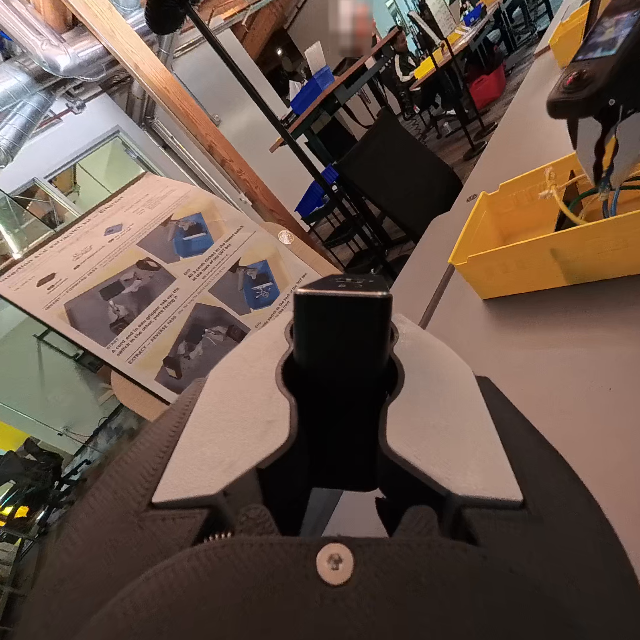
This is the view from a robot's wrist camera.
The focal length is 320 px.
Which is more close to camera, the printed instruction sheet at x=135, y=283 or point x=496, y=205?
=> Going with the printed instruction sheet at x=135, y=283.
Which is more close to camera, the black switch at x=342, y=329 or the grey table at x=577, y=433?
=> Going with the black switch.
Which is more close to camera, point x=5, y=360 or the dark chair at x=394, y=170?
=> Going with the dark chair at x=394, y=170.
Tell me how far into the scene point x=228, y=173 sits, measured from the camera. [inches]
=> Its depth is about 118.5 inches.
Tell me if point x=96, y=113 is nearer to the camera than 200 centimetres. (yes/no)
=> no
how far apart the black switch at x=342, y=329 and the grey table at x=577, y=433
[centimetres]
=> Close to 36.6 centimetres.
